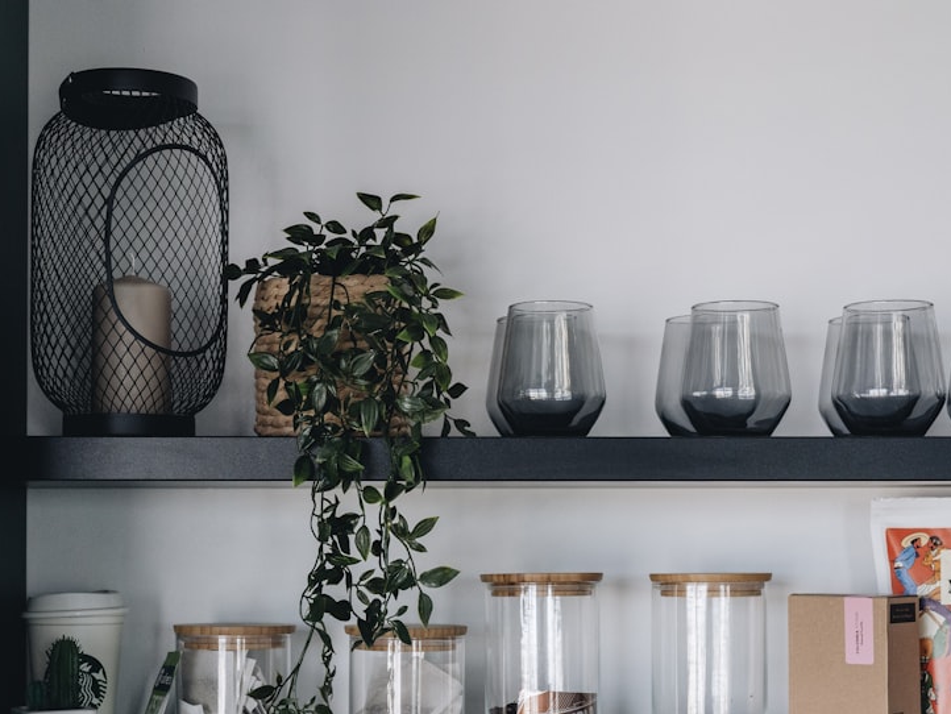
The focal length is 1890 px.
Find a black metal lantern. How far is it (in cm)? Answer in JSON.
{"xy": [128, 256], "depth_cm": 155.1}
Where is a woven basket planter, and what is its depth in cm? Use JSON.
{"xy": [314, 328], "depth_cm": 144.4}
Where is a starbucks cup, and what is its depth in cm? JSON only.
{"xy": [94, 651], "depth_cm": 149.5}
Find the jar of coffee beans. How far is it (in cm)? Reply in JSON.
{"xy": [709, 676], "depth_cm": 147.7}
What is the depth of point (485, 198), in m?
1.592
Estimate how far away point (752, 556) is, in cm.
157.7
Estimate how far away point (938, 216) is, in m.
1.588
